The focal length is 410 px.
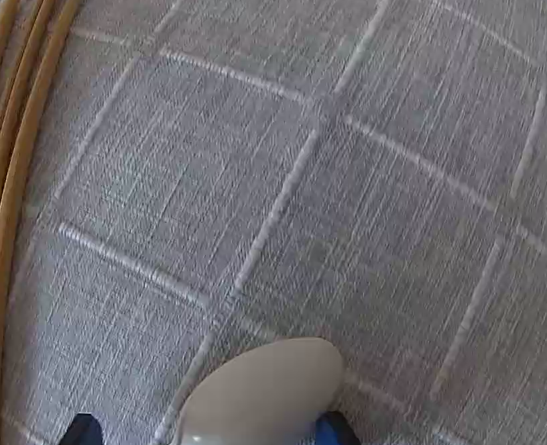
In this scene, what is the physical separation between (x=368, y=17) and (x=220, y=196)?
89 millimetres

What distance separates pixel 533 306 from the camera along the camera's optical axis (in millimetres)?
120

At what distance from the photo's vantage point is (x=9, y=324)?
0.118m

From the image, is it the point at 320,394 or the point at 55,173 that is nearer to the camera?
the point at 320,394

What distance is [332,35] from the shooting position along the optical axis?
0.138m

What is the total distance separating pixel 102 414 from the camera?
0.372ft

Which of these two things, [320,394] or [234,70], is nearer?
[320,394]

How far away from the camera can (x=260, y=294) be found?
0.120 meters

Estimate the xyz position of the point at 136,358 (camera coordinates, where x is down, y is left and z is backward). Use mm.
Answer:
(41, 42, -117)

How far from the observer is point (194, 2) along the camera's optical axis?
142 millimetres

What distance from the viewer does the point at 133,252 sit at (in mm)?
123

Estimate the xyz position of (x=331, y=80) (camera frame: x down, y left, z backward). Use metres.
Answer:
(-0.049, -0.020, -0.134)

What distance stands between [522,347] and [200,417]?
108 mm

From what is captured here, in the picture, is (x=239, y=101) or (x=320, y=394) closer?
(x=320, y=394)

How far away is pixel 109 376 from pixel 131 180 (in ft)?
0.209

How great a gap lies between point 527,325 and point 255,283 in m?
0.094

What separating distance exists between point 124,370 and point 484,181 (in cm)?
13.4

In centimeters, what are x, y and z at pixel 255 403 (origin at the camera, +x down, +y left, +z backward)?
(4.8, 0.4, -10.4)

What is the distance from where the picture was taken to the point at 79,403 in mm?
114

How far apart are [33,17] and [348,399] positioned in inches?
7.35

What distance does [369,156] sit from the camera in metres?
0.129
